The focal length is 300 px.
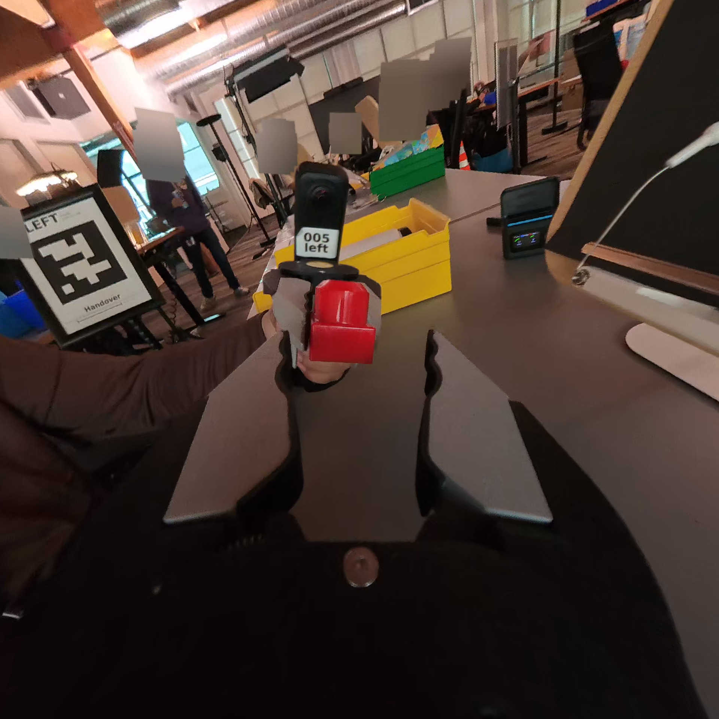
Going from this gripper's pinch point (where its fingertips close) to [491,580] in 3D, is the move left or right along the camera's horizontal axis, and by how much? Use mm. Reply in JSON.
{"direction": "right", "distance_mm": 22}

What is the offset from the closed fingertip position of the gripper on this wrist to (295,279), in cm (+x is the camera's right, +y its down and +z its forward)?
(-5.2, -5.1, 9.4)

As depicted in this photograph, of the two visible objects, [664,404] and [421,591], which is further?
[664,404]

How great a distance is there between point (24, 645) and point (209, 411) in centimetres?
40.7

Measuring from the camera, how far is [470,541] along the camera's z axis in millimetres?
66

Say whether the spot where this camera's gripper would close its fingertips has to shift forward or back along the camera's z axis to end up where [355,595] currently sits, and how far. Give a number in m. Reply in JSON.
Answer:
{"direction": "back", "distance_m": 0.106}

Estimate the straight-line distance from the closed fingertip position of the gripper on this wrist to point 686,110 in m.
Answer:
0.24

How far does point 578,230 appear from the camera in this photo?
239 mm

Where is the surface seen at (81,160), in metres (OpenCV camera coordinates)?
(-4.131, -2.956, 4.488)

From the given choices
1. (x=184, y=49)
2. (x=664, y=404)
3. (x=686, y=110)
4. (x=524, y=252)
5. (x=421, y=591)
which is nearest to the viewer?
(x=421, y=591)

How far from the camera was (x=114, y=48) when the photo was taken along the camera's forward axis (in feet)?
12.85

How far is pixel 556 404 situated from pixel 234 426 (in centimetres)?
25.8

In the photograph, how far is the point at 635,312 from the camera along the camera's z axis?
17.9 centimetres

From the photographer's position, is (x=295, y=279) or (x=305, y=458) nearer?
(x=295, y=279)

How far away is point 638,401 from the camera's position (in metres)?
0.23

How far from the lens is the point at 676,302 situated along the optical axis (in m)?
0.17

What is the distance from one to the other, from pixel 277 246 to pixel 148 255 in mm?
1749

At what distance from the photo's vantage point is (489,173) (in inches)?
36.74

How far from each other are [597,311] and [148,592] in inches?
15.77

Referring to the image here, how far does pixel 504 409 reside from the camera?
0.289 feet

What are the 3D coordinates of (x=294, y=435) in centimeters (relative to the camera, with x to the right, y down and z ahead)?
(-1.7, 2.0, 7.9)

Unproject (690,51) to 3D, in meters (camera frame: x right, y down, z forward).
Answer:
(0.197, -0.183, 0.179)

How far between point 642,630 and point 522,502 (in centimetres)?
2.3

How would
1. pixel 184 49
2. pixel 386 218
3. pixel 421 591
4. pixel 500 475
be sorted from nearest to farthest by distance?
pixel 421 591, pixel 500 475, pixel 386 218, pixel 184 49

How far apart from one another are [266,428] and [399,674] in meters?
0.06

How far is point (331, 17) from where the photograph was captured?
482.4 cm

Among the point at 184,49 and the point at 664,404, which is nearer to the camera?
the point at 664,404
